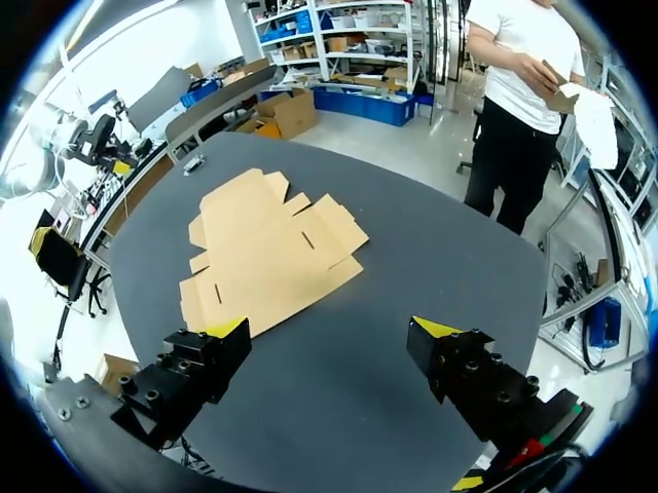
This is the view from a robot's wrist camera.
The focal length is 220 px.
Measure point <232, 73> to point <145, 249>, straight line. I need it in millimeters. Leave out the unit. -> 2684
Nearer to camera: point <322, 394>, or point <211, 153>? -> point <322, 394>
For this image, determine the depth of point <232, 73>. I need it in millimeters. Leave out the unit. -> 1847
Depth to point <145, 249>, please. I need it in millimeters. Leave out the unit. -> 449
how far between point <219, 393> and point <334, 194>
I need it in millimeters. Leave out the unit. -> 408
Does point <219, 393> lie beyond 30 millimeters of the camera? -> Yep
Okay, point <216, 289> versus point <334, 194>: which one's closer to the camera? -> point <216, 289>
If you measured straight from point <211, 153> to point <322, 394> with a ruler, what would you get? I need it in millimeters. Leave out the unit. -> 796
